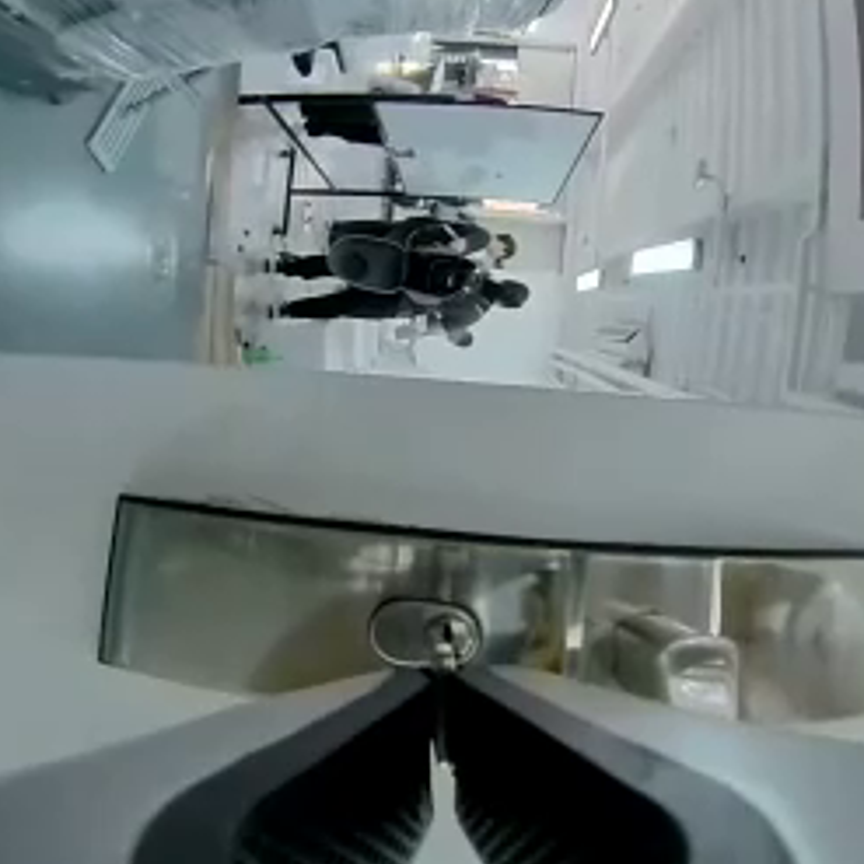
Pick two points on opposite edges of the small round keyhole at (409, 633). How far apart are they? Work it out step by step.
Actual span ≈ 3.7 cm
Edges: (369, 633), (484, 633)
Span in pixels = 484 - 369 = 115 px
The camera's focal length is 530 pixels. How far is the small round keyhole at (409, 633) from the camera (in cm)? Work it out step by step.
Depth = focal length * actual span / span in pixels = 530 * 3.7 / 115 = 17.1 cm
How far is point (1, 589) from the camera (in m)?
0.179
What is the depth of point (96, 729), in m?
0.170
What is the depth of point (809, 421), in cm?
18.6
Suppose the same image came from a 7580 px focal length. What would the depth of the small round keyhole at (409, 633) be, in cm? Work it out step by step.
Depth = focal length * actual span / span in pixels = 7580 * 3.7 / 115 = 243.9 cm
